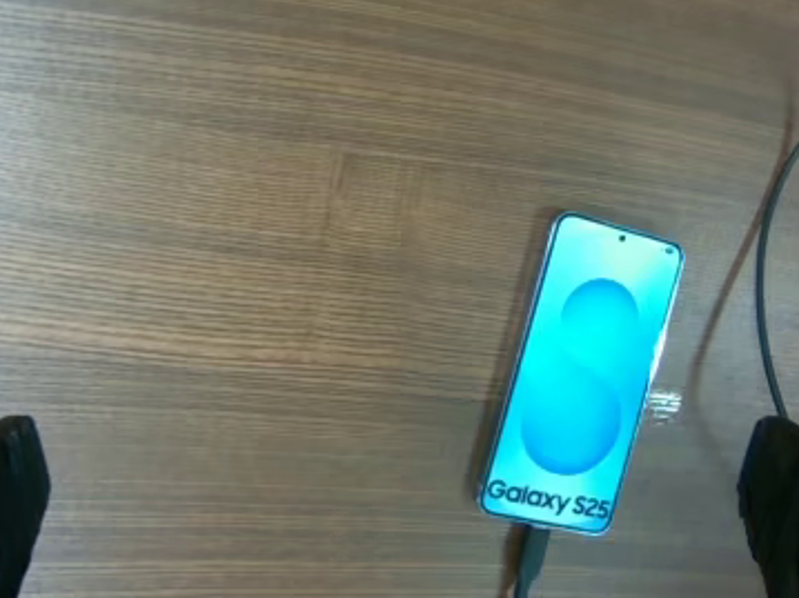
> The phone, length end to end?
approx. 0.144 metres
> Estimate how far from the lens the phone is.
approx. 0.341 metres
